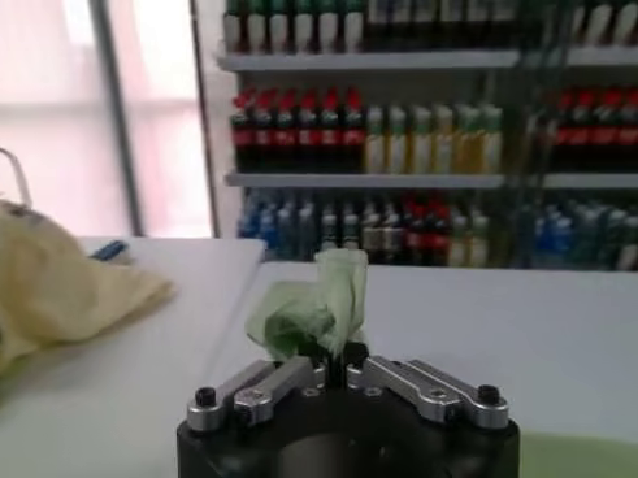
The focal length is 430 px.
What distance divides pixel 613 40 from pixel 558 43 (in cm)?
27.3

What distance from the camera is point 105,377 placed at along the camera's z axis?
0.42 m

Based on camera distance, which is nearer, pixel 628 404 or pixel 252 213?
pixel 628 404

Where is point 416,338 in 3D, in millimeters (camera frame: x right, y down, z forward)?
(108, 110, 474)

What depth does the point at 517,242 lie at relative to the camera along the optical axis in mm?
1315

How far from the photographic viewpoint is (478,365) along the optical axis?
1.417ft

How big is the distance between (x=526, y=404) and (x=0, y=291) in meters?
0.52

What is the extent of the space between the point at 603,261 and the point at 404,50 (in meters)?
0.95

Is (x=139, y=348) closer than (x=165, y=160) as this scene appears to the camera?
Yes

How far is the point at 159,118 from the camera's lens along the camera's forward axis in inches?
74.33

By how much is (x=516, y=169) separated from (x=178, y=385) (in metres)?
1.17

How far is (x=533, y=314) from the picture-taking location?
1.694ft

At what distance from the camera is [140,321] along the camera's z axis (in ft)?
1.65

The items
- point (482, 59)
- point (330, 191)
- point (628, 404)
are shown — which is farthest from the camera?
point (330, 191)

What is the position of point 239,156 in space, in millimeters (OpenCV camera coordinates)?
(-246, -255, 1321)

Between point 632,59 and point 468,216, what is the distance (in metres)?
0.61

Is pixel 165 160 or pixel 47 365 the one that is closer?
pixel 47 365

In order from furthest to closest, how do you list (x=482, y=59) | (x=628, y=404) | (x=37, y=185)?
(x=37, y=185) > (x=482, y=59) > (x=628, y=404)

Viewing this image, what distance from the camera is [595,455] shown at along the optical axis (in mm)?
338

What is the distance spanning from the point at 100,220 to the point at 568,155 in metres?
1.95

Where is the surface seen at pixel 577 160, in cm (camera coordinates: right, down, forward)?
(80.0, -24.3, 133.0)

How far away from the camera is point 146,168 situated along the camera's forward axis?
197.6 centimetres

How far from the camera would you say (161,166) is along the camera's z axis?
6.471 feet
